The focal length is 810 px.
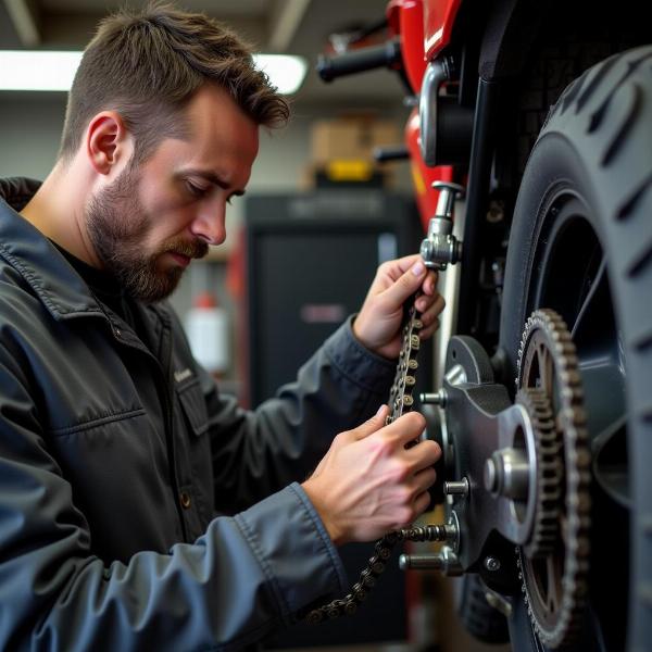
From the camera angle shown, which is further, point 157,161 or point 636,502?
point 157,161

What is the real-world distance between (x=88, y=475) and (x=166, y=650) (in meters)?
0.22

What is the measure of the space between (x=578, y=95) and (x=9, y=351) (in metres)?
0.58

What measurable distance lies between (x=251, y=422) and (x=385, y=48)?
2.01 feet

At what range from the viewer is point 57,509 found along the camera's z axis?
74 centimetres

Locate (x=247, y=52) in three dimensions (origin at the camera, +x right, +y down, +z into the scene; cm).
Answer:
(-11, -38, 111)

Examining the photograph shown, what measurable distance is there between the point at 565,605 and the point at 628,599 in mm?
115

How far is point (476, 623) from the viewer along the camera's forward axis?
1.09 m

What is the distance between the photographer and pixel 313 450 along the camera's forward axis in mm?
1267

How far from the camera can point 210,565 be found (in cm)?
72

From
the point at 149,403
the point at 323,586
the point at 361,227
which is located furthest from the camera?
the point at 361,227

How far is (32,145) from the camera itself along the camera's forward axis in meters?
4.43

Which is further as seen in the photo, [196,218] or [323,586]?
[196,218]

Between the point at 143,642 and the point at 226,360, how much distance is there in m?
3.57

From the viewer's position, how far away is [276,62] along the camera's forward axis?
3686mm

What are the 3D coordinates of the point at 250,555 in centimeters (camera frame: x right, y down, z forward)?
(-7, 21, 72)

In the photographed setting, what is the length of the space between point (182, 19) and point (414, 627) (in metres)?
2.33

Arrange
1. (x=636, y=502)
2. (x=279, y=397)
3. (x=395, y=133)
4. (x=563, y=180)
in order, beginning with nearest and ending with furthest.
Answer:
(x=636, y=502) < (x=563, y=180) < (x=279, y=397) < (x=395, y=133)

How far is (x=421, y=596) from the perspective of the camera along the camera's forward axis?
10.2ft

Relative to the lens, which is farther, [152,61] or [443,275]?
[443,275]

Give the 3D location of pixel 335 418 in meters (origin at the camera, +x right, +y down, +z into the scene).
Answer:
(0.01, 0.14, 1.22)

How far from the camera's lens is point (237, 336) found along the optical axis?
450 centimetres

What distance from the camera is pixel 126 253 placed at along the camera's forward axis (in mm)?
1043
